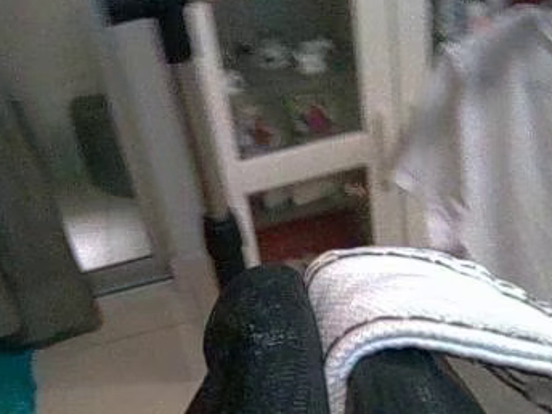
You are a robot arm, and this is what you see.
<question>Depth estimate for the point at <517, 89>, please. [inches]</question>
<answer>22.3 inches</answer>
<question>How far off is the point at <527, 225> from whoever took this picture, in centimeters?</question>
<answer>61.9 centimeters</answer>
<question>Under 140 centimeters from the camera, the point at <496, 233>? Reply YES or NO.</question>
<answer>YES</answer>
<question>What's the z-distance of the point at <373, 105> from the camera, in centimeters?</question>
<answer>110.3 centimeters</answer>
